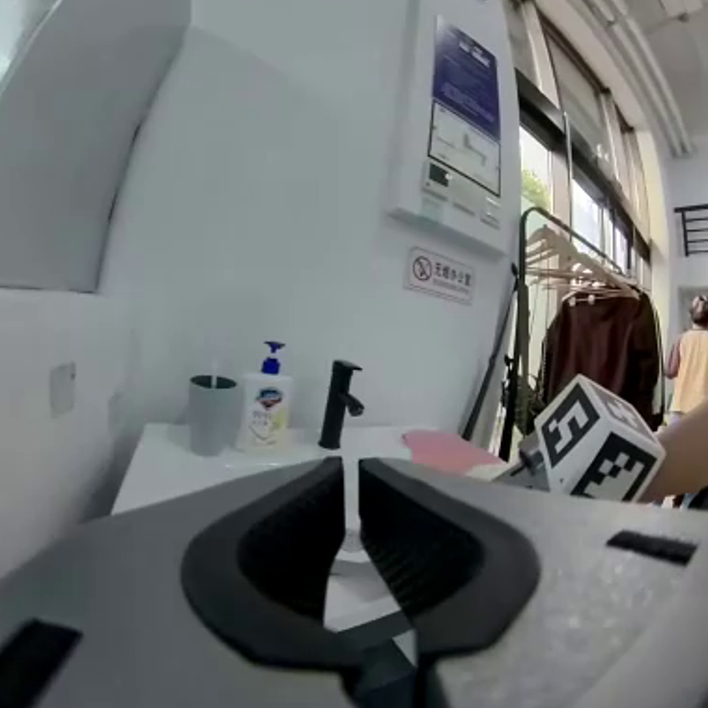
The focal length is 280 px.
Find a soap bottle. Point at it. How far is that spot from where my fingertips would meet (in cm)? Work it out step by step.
Where the fingertips would meet: at (369, 450), depth ≈ 11.0 cm
Soap bottle: at (268, 389), depth ≈ 46.1 cm
Ahead = object depth - fingertip depth = 46.1 - 11.0 = 35.1 cm
Right of the fingertips ≈ -14.8 cm
Down from the fingertips ≈ 6.3 cm
Distance = √(ahead² + right² + down²) = √(35.1² + (-14.8)² + 6.3²) = 38.6 cm
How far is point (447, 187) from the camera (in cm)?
72.3
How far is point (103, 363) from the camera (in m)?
0.350
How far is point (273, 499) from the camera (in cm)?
6.9
